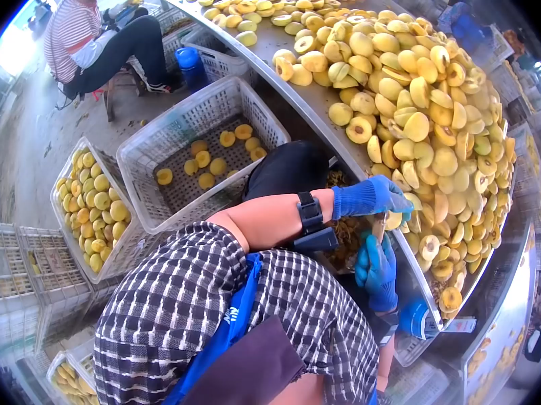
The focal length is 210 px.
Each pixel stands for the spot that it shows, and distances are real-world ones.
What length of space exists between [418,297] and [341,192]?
58.0 cm

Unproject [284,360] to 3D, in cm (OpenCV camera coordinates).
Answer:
(1.2, 13.1, 13.6)

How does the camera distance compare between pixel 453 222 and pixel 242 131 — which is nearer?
pixel 453 222

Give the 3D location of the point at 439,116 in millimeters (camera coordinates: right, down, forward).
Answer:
(383, -199, 325)

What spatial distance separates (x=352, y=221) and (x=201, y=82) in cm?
97.2

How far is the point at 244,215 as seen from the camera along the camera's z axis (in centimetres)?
32.7

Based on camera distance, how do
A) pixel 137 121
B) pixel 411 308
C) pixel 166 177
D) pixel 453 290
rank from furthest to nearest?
pixel 137 121 → pixel 166 177 → pixel 411 308 → pixel 453 290

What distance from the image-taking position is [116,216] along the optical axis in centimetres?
56.7

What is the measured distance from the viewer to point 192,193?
849mm

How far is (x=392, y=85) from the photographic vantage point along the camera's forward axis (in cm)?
36.5

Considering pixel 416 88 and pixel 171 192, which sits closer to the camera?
pixel 416 88

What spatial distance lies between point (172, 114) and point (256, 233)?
0.56 m

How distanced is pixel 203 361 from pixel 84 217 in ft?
2.67

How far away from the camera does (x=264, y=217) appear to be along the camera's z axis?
32.5cm

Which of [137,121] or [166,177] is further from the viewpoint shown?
[137,121]

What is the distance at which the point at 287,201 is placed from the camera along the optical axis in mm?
331

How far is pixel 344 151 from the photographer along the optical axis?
1.383ft

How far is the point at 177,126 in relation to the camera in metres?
0.70

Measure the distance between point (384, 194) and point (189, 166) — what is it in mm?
753

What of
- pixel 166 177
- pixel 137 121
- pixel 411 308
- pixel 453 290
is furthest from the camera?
pixel 137 121

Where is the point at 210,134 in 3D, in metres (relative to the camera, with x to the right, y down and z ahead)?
(-0.269, -0.308, 0.881)

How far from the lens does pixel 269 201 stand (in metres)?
0.33

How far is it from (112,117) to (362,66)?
1.26 meters
